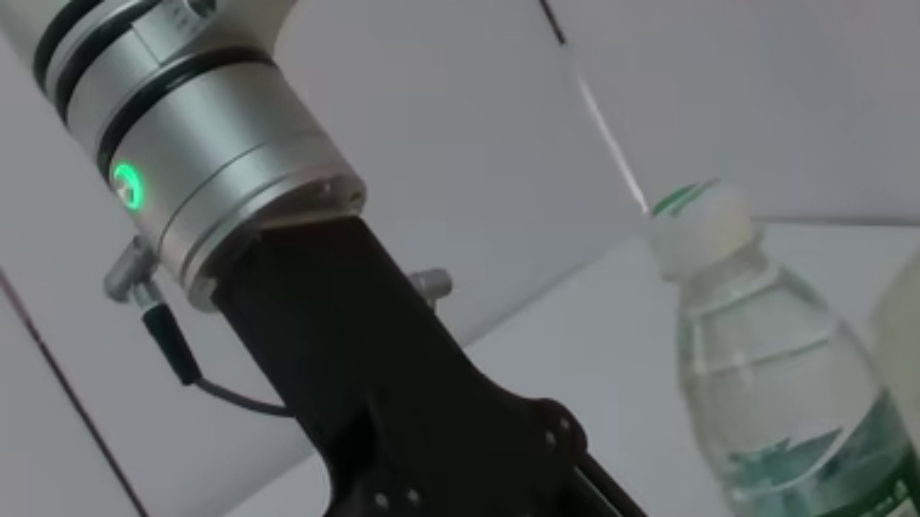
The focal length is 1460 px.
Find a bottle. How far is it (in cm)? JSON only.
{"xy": [797, 423], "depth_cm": 43.4}
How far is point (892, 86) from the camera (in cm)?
78.5
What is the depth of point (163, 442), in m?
0.931
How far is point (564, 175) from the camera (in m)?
1.040
